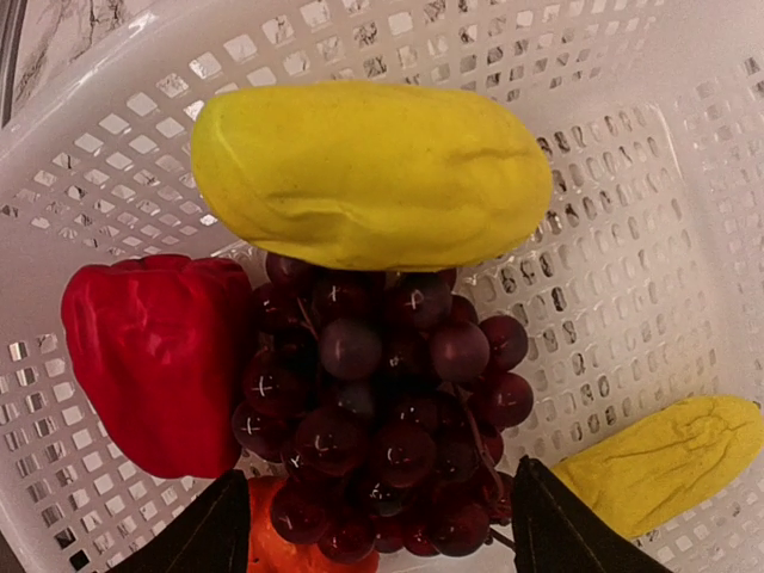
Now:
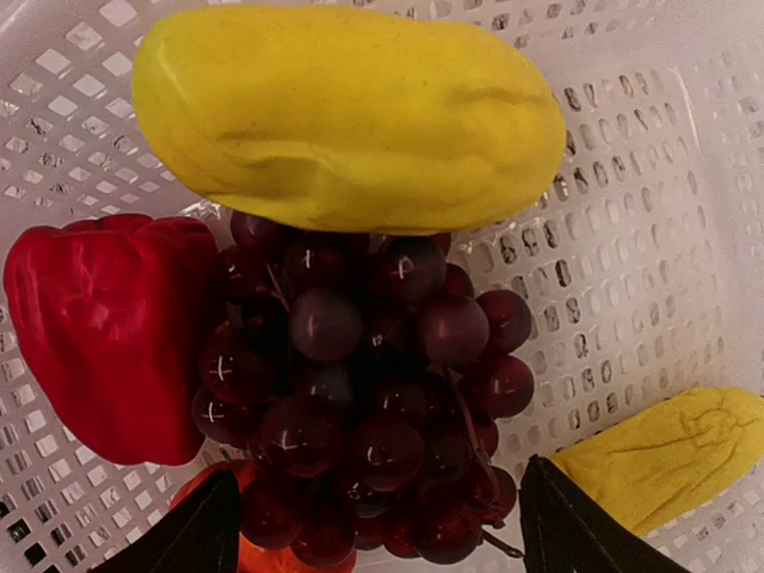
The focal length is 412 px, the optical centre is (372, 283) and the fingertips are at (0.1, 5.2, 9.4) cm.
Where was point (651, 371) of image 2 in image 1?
[646, 385]
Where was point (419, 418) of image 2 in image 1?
[431, 425]
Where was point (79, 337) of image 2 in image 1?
[131, 361]
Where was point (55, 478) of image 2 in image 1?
[99, 491]
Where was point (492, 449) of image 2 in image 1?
[498, 456]
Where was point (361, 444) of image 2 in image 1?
[382, 446]
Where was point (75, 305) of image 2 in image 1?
[131, 333]
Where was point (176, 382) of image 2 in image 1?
[219, 401]
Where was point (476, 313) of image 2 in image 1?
[478, 336]
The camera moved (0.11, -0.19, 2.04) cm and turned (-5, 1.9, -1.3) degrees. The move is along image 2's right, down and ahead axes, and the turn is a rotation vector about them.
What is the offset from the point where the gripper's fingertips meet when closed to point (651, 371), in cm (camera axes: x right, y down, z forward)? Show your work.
In image 1: (646, 385)
Lens distortion: significant, but it mostly cancels in the depth
With the camera's turn undone = (646, 385) rotated by (5, -1.9, 1.3) degrees = (620, 352)
Parallax in x = 620 - 651 = -31 px
Pixels from centre = 620 - 372 = 248 px
Depth = (focal length · move right - pixels from centre · move ahead) / parallax = (412 · 0.11 - 248 · 2.04) / (-31) = (45.32 - 505.92) / (-31) = -460.6 / (-31) = 14.9 cm
Right of the camera ≈ 12.2 cm
Down from the camera ≈ 3.9 cm
From the fingertips = (right, down, depth) - fingertips = (12.2, 3.9, 14.9) - (0.1, 5.2, 9.4) = (12.1, -1.3, 5.5) cm
Between the fingers? no
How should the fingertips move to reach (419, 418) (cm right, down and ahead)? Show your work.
In image 1: (431, 425)
Lens distortion: too large to triangulate
Depth ≈ 10.7 cm
Right of the camera ≈ 1.3 cm
Down from the camera ≈ 3.7 cm
From the fingertips = (right, down, depth) - fingertips = (1.3, 3.7, 10.7) - (0.1, 5.2, 9.4) = (1.2, -1.5, 1.3) cm
Between the fingers? no
